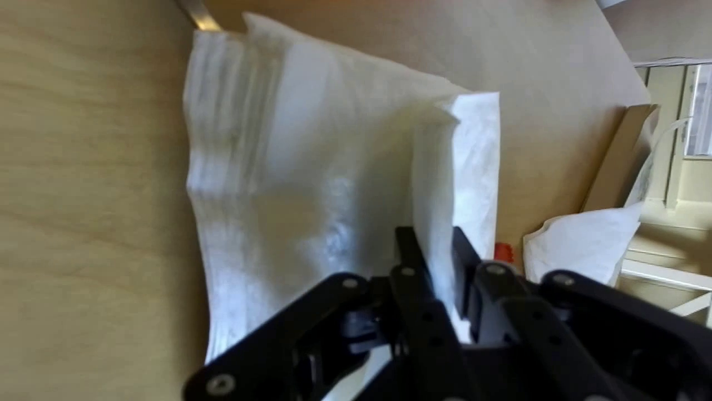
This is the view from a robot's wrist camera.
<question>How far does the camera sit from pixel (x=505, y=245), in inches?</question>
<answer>Depth: 11.6 in.</answer>
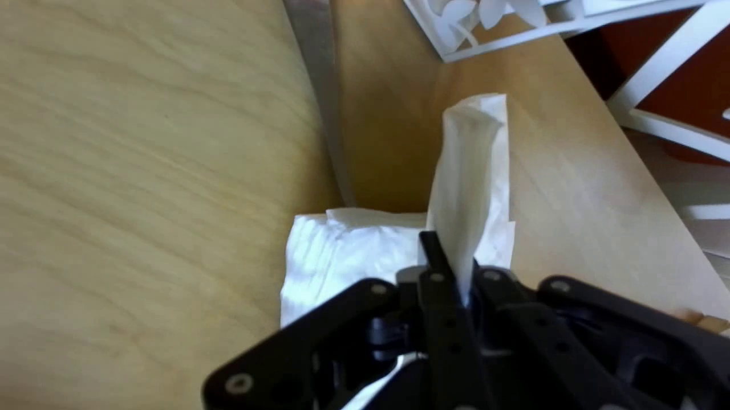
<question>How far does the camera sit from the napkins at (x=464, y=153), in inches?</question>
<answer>Depth: 6.2 in.</answer>
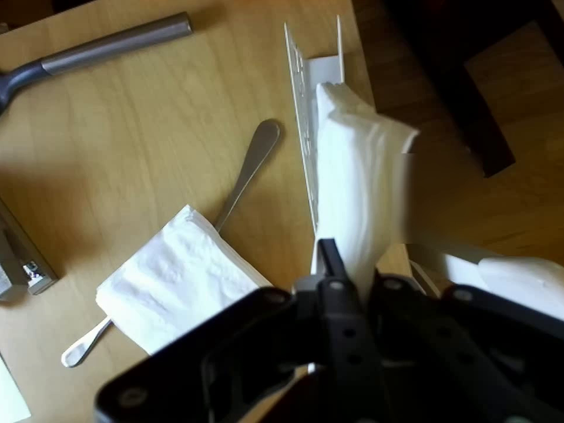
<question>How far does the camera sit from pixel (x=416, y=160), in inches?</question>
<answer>Depth: 46.8 in.</answer>
